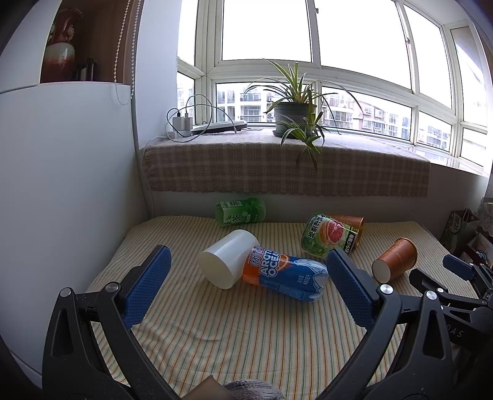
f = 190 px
Determine the physical width of the white cup at <226, 258>. Reply in plain English. The span of the white cup at <226, 258> from edge to edge is 6.6 cm.
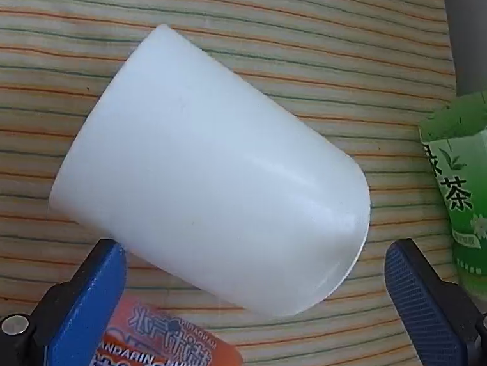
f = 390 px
Determine the physical width of the cup at <213, 179>. Reply in plain English. The span of the cup at <213, 179> from edge to edge is 6.1 cm.
